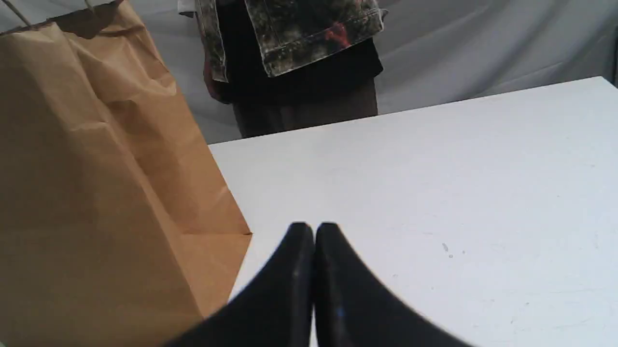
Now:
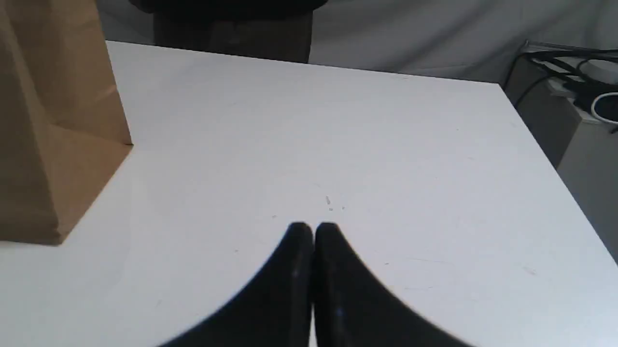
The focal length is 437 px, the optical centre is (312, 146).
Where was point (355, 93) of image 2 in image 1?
[445, 129]
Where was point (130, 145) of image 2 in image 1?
[250, 234]
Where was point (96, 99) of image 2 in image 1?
[213, 202]
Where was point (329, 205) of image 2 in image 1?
[448, 252]
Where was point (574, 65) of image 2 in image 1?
out of view
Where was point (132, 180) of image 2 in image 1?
[257, 266]
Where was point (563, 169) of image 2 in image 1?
out of view
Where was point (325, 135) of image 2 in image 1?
[425, 180]
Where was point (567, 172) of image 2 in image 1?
out of view
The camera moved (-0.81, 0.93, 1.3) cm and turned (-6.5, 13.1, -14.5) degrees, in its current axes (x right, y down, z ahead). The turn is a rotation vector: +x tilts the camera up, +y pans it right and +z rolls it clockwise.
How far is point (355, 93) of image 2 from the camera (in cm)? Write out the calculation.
In image 1: (445, 129)
Lens distortion: small
Without the rotation = (445, 129) rotated by (6.5, -13.1, 14.5) degrees = (349, 102)
Parallax in y = 102 - 93 = 9 px, too small to triangulate
Depth by eye ≈ 56.2 cm
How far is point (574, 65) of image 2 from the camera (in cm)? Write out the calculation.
In image 1: out of view, so can't triangulate
Depth by eye ≈ 99.5 cm
